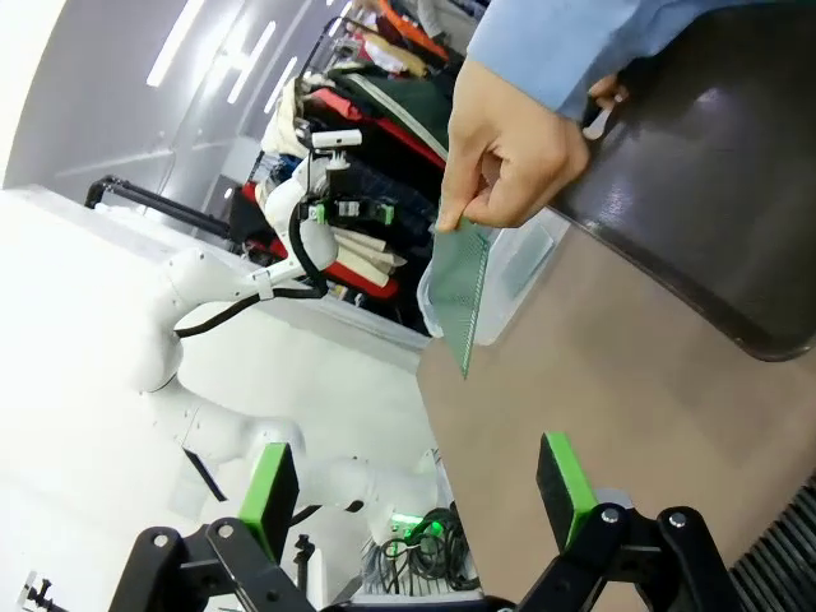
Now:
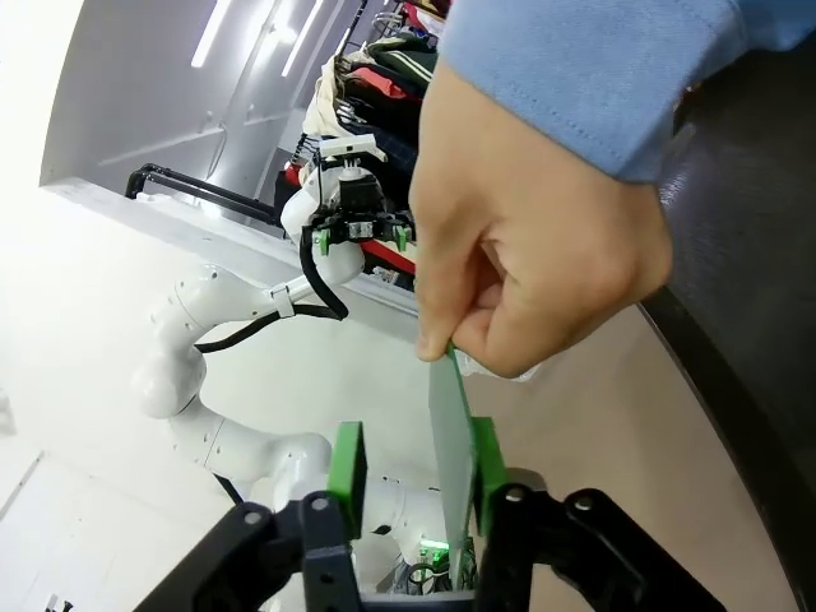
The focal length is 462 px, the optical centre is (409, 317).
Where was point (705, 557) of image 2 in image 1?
[671, 430]
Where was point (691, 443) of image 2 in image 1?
[643, 350]
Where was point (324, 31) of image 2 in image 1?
[272, 59]
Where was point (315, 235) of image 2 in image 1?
[311, 208]
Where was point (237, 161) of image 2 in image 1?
[184, 185]
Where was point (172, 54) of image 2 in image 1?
[132, 70]
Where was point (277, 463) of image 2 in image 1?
[252, 442]
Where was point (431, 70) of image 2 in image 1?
[387, 94]
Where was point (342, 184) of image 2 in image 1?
[329, 172]
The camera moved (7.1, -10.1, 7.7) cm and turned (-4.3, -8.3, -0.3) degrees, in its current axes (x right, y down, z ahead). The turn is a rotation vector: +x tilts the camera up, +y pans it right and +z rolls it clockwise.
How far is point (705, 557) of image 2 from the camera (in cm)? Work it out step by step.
Same point in image 1: (671, 430)
Lens distortion: too large to triangulate
Estimated depth ≈ 26.1 cm
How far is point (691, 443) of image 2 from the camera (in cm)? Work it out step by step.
Same point in image 1: (643, 350)
Lens distortion: too large to triangulate
Estimated depth ≈ 32.6 cm
